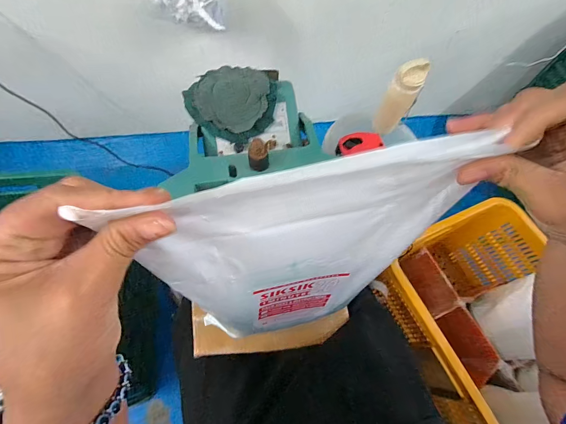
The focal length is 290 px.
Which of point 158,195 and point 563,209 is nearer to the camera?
point 158,195

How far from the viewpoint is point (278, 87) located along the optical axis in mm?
527

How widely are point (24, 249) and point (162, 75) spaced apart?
4.088ft

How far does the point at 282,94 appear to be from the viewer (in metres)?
0.52

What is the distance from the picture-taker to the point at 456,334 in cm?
71.0

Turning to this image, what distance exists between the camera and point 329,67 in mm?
1210

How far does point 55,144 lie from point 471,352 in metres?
1.52

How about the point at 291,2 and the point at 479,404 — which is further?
the point at 291,2

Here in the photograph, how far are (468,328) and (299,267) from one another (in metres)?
0.66

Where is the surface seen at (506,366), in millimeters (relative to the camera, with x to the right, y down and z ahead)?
(493, 341, 640)

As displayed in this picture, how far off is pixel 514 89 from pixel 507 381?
1089 mm

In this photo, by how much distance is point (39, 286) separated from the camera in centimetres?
12.0

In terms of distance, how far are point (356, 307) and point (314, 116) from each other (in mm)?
999

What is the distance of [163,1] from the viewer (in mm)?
804

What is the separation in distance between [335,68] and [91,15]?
2.839 feet

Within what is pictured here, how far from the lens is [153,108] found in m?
1.27

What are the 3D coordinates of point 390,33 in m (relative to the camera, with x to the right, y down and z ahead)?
(0.403, -0.666, 1.086)

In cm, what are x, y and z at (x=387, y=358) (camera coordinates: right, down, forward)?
(17.6, 24.7, 49.1)

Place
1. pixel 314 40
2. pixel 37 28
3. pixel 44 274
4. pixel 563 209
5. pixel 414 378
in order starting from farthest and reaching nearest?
1. pixel 314 40
2. pixel 37 28
3. pixel 414 378
4. pixel 563 209
5. pixel 44 274

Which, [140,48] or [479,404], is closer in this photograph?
[479,404]

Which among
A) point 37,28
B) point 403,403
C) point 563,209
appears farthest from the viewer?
point 37,28

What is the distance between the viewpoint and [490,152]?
168mm

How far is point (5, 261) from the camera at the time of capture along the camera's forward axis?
0.12m
